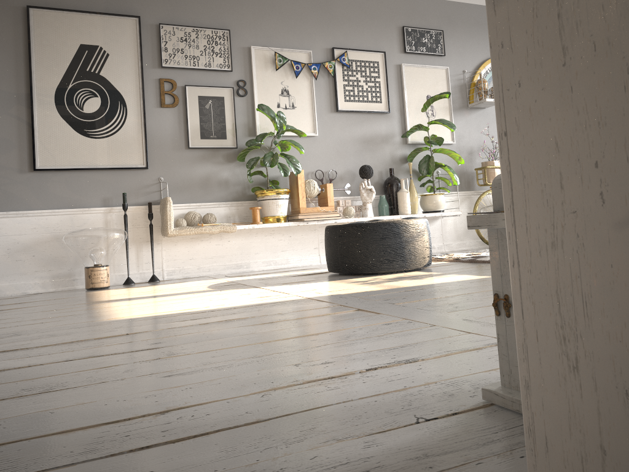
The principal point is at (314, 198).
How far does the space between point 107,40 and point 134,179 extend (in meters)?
1.10

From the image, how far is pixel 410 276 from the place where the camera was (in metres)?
3.17

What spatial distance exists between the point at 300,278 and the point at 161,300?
104 cm

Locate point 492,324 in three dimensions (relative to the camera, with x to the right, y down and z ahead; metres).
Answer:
(0.52, 0.37, 1.59)

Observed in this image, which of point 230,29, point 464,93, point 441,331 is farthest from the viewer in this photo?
point 464,93

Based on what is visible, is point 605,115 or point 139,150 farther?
point 139,150

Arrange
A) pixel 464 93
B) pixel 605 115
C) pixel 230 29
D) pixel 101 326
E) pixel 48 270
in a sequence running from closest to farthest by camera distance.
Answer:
pixel 605 115
pixel 101 326
pixel 48 270
pixel 230 29
pixel 464 93

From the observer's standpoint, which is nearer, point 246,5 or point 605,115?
point 605,115

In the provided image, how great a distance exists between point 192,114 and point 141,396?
361cm

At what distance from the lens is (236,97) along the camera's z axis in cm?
468

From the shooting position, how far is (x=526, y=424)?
559 mm

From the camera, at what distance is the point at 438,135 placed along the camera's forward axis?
5516 mm

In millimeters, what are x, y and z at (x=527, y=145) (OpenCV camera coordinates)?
(212, -53, 542)

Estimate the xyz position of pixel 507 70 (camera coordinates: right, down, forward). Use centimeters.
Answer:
(20, -13, 56)

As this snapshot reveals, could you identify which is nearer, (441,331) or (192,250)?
(441,331)

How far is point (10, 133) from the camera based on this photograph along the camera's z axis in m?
3.95

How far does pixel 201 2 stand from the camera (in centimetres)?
462

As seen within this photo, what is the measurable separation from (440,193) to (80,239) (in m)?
3.15

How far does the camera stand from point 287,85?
16.0ft

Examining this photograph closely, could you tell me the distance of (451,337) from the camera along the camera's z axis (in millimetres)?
1467

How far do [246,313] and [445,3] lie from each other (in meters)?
4.65

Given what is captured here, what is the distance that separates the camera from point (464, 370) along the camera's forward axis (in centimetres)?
114

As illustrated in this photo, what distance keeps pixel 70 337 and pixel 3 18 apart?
312 cm
